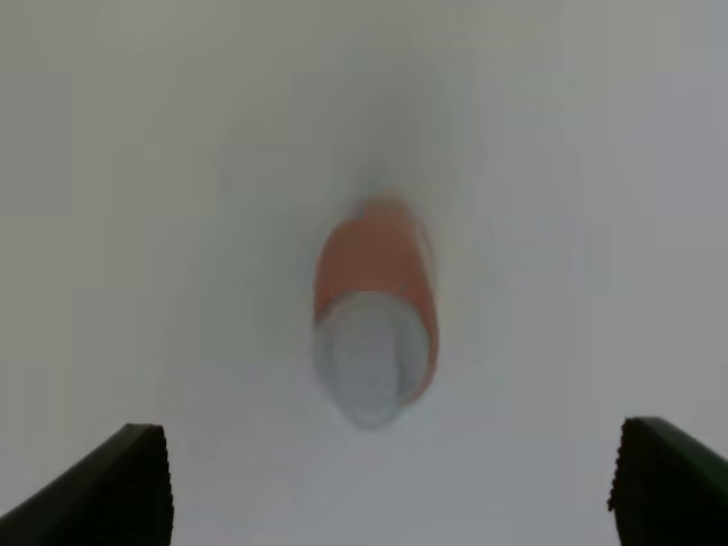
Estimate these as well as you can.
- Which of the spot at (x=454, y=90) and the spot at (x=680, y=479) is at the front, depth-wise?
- the spot at (x=680, y=479)
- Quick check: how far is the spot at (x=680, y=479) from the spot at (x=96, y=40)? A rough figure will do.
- 24cm
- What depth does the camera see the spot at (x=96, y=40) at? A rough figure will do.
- 26cm
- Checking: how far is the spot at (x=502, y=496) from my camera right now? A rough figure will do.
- 25cm
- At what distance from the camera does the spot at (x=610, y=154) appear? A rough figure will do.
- 23cm
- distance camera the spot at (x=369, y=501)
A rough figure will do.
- 26cm
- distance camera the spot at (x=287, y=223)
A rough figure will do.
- 25cm
